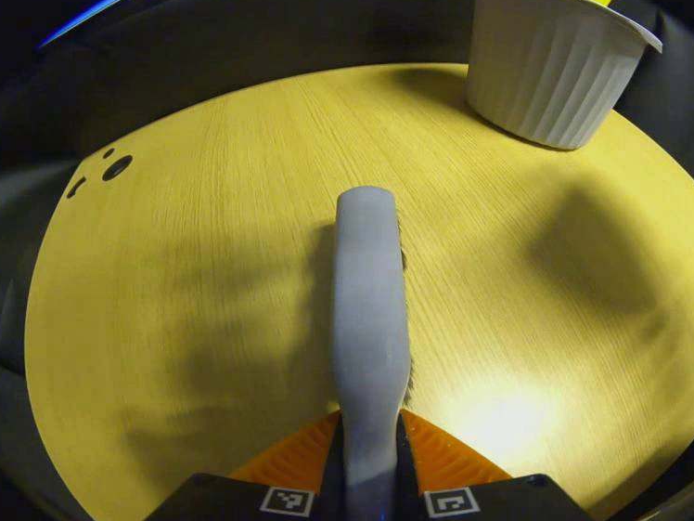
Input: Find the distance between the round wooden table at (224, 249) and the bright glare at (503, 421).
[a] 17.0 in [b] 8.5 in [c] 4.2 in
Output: [b]
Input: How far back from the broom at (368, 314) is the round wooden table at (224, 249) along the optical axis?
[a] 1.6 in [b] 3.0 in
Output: [b]
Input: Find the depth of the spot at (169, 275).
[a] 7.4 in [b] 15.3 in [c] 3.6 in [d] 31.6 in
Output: [a]
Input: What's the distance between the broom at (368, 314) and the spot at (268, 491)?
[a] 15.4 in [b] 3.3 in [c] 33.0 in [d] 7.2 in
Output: [b]
